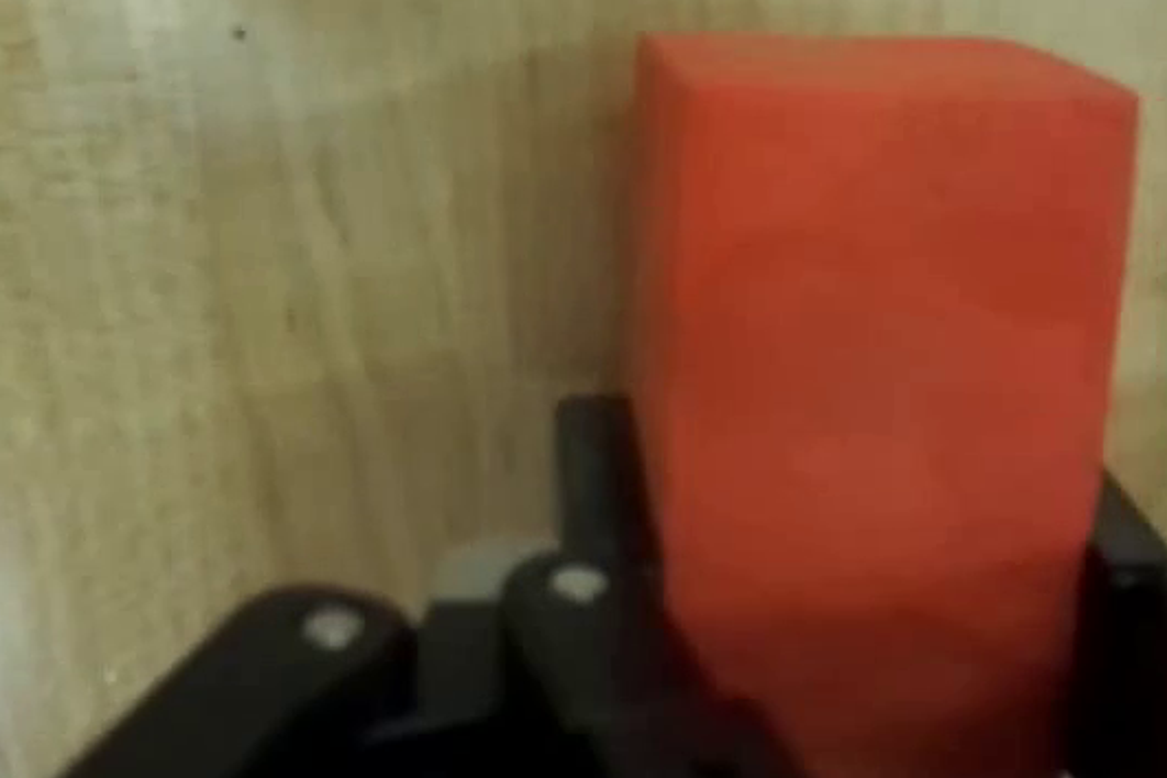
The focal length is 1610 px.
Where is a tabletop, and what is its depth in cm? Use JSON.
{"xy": [106, 198], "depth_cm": 17.4}
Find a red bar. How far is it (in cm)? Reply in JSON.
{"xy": [884, 264], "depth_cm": 13.3}
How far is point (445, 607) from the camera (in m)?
0.13
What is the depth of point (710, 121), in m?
0.13
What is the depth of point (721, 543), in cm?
13.9
